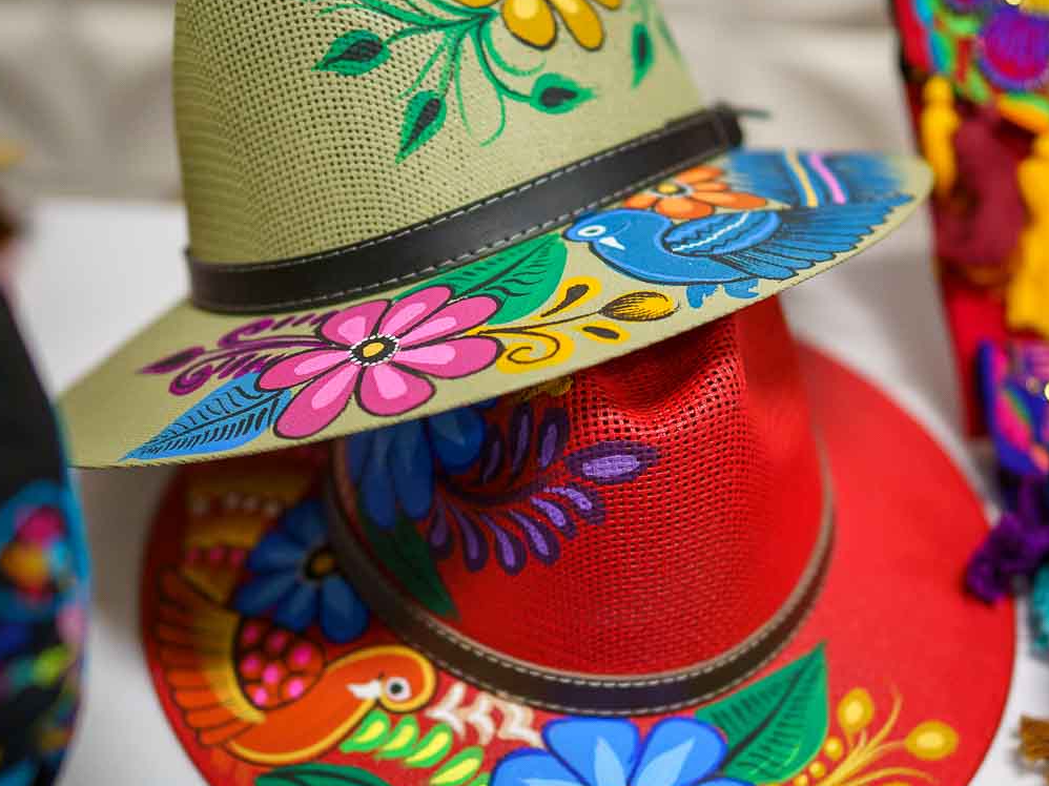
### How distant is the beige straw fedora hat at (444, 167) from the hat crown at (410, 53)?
42 mm.

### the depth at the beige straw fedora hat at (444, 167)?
606 mm.

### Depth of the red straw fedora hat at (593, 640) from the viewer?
644 mm.

